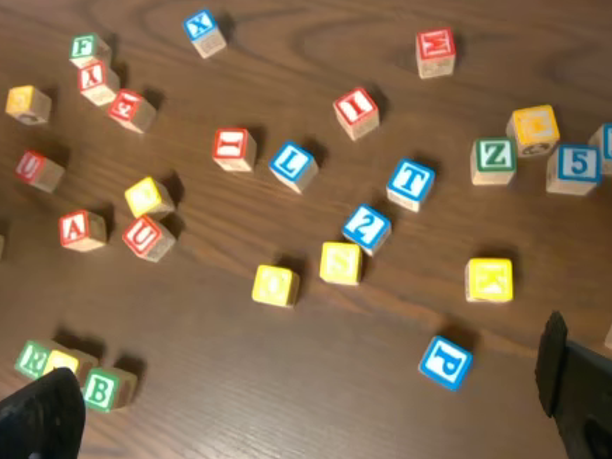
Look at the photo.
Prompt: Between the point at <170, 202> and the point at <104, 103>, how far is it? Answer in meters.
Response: distance from the point at <104, 103> to the point at <170, 202> is roughly 0.155 m

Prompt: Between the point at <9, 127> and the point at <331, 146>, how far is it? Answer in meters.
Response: distance from the point at <331, 146> to the point at <9, 127> is roughly 0.384 m

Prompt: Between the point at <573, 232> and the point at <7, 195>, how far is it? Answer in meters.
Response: distance from the point at <7, 195> to the point at <573, 232> is roughly 0.563 m

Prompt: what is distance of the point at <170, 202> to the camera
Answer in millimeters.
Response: The point at <170, 202> appears at a camera distance of 441 mm.

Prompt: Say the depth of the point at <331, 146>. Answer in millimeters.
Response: The range from the camera to the point at <331, 146> is 429 mm.

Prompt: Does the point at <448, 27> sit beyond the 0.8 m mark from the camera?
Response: no

